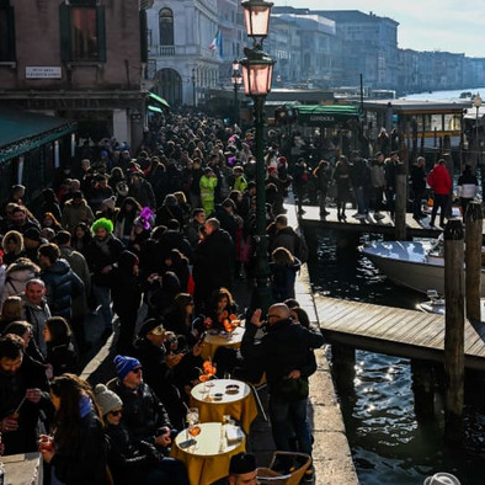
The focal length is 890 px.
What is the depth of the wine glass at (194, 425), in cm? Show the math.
Edge pixels: (193, 407), (194, 442)
True size ≈ 27.4 cm
Size in pixels = √((194 − 193)² + (442 − 407)²) = 35 px
Depth = focal length × true size ÷ size in pixels = 890 × 27.4 ÷ 35 = 696.7 cm
